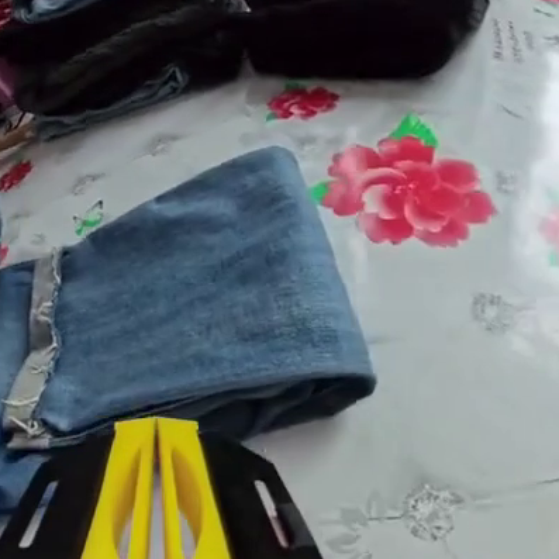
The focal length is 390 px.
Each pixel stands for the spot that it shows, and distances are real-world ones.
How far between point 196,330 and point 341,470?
14.5 centimetres

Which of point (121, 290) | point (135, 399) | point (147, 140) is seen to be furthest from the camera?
point (147, 140)

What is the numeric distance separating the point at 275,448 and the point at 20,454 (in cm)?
23.7

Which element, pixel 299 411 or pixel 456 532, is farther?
pixel 299 411

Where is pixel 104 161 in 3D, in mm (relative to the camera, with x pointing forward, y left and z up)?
(543, 232, 183)

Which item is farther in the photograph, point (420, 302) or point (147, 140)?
point (147, 140)

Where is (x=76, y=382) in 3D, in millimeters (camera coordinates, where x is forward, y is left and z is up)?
(300, 172, -82)

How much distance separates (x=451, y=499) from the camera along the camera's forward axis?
22.2 centimetres

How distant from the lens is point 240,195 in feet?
1.187

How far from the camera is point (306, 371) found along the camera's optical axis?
0.243 m

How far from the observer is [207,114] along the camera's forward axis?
535 mm

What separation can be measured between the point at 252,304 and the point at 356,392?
0.095 metres

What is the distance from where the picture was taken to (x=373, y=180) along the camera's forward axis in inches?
15.56

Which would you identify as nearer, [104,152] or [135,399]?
[135,399]

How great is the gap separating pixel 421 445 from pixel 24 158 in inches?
30.47

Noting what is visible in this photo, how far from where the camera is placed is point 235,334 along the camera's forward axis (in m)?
0.281

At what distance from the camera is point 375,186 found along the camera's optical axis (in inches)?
15.38

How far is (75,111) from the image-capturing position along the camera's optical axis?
1.994ft

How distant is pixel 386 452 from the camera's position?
9.73 inches

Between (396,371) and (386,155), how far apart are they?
22.9 centimetres

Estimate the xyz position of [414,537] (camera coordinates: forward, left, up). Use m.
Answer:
(0.211, -0.096, -0.145)

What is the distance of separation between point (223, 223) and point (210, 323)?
0.097 meters

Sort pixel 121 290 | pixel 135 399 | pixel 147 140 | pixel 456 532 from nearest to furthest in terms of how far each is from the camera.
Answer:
pixel 456 532
pixel 135 399
pixel 121 290
pixel 147 140
